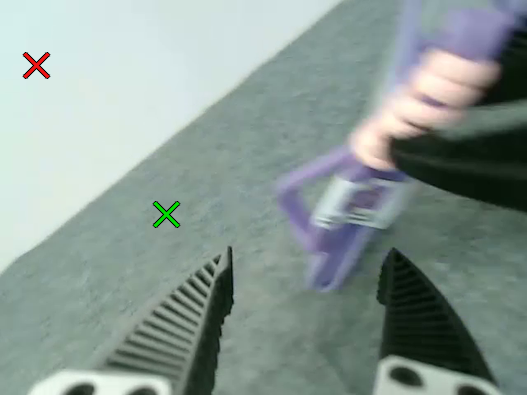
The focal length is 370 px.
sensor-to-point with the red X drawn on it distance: 40.8 cm
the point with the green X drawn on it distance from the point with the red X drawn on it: 21.3 cm
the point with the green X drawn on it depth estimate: 43.6 cm
